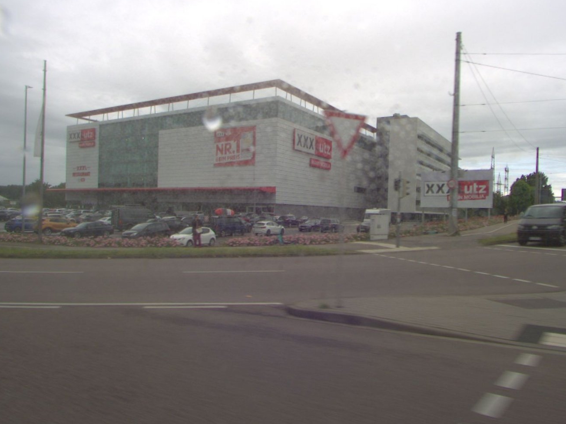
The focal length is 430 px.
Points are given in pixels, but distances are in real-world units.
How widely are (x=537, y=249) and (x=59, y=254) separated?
2077cm

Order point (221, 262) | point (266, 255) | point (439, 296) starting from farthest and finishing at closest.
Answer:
point (266, 255) → point (221, 262) → point (439, 296)

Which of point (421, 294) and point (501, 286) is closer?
point (421, 294)

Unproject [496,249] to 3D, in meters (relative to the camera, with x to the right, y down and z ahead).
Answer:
(9.73, 1.65, 19.29)

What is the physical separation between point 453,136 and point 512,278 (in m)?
16.9

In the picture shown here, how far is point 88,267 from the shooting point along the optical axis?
1410cm

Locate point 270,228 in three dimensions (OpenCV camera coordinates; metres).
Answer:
(-1.28, 1.61, 44.80)

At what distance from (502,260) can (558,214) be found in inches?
338

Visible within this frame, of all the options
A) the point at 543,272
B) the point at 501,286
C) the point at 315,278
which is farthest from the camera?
the point at 543,272

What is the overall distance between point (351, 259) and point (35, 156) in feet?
71.2

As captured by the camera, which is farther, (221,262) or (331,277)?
(221,262)

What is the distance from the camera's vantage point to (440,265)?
1345cm

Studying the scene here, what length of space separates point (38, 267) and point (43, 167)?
1470 cm

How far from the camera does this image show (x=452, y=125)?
2571cm

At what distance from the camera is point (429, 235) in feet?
86.7

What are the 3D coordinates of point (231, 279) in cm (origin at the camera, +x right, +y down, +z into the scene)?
(-131, 165, 1089)

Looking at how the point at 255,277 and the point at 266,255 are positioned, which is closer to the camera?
the point at 255,277

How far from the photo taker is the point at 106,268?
13.6m

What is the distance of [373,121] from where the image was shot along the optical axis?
687 cm

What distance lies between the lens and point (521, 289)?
9144mm

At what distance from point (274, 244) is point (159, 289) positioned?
12665mm

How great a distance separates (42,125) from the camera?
27060 millimetres

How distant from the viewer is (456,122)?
25.6 meters
